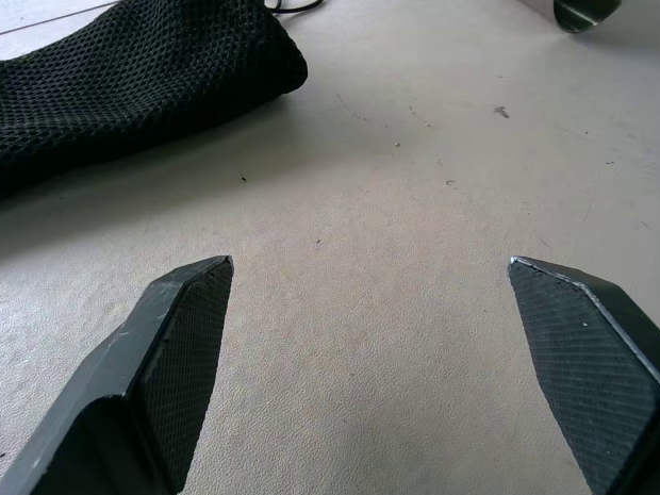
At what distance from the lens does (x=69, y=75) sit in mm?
194

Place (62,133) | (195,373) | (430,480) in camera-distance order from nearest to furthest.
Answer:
(195,373) → (430,480) → (62,133)

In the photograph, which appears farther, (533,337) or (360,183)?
(360,183)

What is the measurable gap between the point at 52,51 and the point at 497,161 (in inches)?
8.70

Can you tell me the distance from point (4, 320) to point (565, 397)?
169 millimetres

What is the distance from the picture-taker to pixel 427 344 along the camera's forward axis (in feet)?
0.47

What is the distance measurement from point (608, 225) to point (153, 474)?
0.612 feet

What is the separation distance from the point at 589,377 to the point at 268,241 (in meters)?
0.12

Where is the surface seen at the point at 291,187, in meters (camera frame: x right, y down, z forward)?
(-0.016, -0.026, 0.180)

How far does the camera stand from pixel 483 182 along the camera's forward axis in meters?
0.19

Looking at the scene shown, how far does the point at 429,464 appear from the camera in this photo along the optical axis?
11.9cm

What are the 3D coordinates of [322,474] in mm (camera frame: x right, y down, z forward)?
(-2, 64, 118)

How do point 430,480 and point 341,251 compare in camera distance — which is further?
point 341,251

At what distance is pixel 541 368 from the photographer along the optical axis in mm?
90

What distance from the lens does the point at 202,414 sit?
0.08 metres

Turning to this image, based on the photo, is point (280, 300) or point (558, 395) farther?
point (280, 300)

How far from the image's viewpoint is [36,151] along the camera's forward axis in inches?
6.30

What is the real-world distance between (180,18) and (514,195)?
171 millimetres

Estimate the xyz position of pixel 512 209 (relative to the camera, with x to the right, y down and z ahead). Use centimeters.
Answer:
(7.8, -1.7, 17.9)

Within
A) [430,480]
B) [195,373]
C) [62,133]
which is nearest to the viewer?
[195,373]

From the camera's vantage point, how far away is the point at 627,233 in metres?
0.17

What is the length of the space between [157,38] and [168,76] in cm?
2.5

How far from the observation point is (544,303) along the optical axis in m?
0.09
